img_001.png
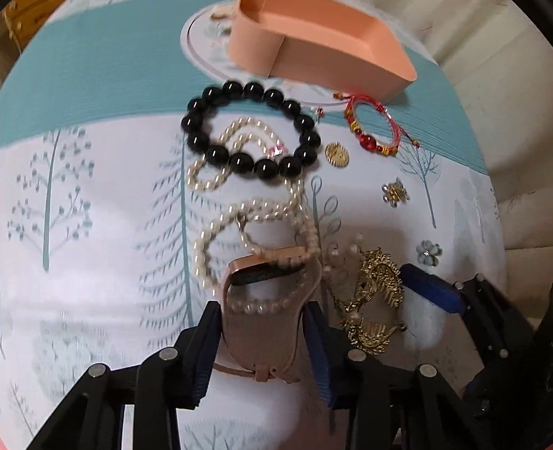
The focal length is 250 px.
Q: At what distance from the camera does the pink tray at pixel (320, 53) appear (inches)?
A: 6.1
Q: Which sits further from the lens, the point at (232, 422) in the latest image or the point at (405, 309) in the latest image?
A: point at (405, 309) in the latest image
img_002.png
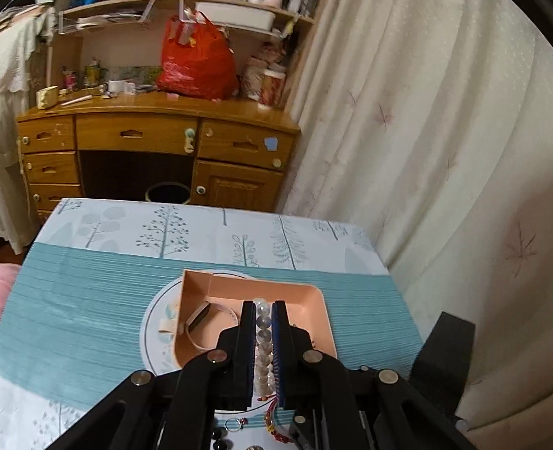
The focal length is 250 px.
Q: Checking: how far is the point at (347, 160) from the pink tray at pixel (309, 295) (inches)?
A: 14.6
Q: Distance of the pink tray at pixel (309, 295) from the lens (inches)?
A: 12.6
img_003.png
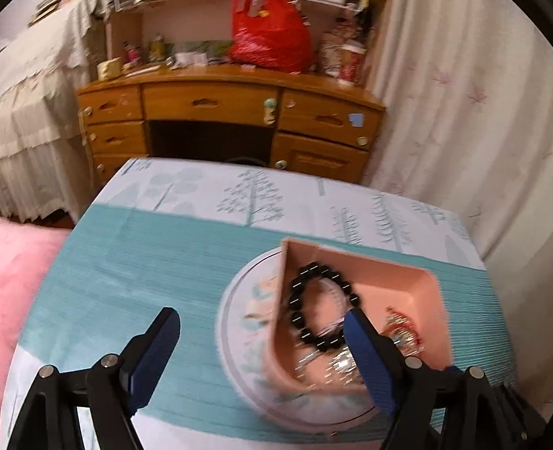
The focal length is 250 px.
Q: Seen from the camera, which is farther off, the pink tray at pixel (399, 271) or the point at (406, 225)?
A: point at (406, 225)
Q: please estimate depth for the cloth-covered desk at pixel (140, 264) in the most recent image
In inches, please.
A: 9.3
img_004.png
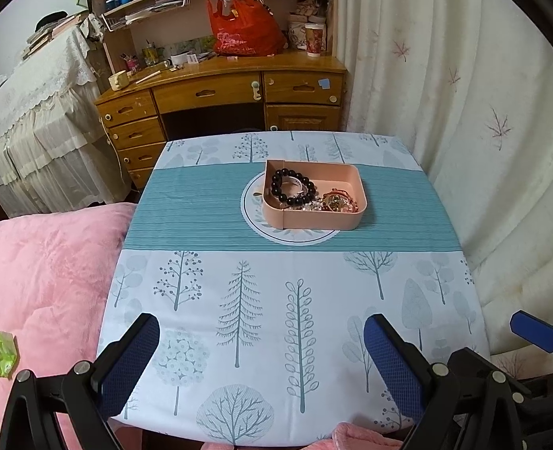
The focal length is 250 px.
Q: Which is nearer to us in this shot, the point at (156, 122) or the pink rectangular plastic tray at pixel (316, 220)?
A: pink rectangular plastic tray at pixel (316, 220)
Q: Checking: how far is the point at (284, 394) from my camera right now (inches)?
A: 10.1
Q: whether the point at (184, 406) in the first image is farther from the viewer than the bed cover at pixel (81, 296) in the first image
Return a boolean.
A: False
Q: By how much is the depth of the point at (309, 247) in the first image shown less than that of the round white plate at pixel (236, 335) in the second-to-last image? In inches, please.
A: 2.0
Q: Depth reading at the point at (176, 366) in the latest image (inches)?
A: 10.9
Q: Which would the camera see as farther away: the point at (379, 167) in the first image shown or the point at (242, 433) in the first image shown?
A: point at (379, 167) in the first image shown
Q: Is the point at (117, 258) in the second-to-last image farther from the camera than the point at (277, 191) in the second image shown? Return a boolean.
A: False
